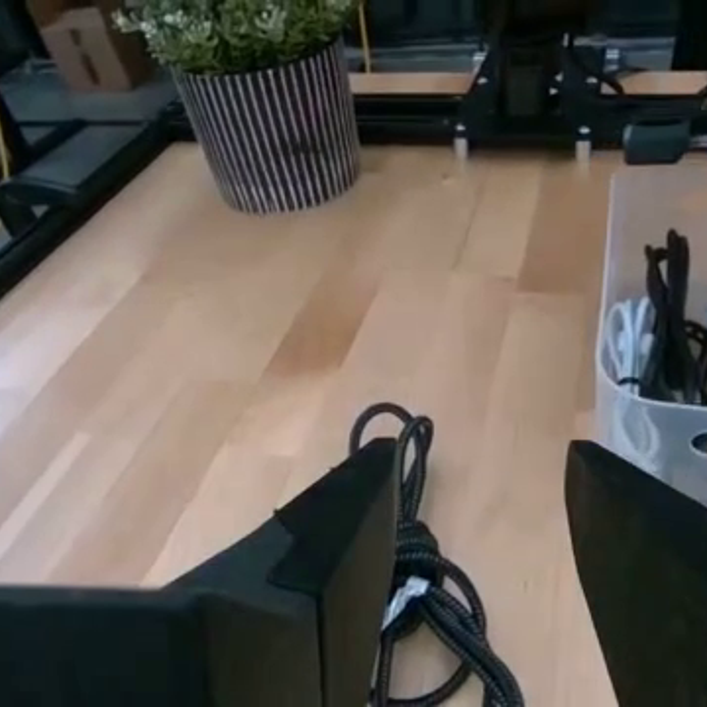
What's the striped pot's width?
126 millimetres

